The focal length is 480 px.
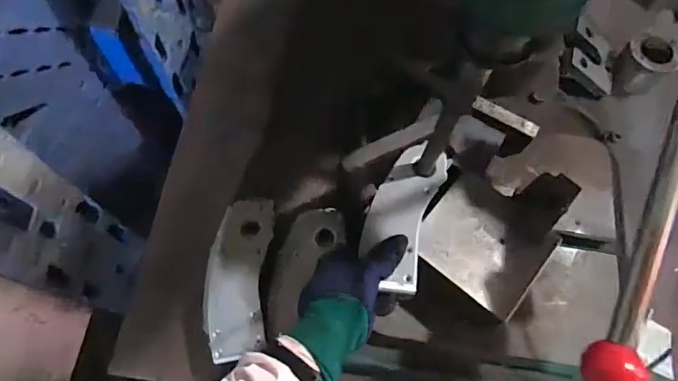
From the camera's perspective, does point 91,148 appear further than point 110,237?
Yes

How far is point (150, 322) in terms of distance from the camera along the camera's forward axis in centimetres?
60.2

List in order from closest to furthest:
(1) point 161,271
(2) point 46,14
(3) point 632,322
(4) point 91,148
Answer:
(3) point 632,322
(1) point 161,271
(2) point 46,14
(4) point 91,148

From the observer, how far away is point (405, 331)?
54.5 centimetres

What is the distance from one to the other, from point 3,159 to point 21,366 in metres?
0.581

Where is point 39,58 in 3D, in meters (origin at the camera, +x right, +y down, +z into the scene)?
(-0.464, -0.204, 0.742)

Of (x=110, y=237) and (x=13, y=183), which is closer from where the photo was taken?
(x=13, y=183)

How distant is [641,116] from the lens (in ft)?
2.314

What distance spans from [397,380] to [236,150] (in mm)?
375

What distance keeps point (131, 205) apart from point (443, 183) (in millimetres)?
769

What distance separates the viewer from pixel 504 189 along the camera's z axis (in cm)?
61.3

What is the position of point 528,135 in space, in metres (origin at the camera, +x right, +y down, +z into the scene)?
(0.235, -0.069, 0.595)

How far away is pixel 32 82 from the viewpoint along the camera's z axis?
29.15 inches

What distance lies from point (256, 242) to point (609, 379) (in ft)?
1.339

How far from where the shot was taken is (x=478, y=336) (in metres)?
0.561

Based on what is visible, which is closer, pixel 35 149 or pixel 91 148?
pixel 35 149

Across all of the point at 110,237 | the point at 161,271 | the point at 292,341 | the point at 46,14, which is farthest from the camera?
the point at 110,237

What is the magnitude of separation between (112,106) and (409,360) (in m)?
0.745

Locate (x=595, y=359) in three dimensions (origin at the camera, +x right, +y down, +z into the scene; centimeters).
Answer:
(12.7, 8.4, 23.9)

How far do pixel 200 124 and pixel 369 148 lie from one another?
26.8 cm

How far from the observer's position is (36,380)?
3.225 feet

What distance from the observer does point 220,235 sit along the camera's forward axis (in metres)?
0.582

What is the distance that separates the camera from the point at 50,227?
0.663 meters
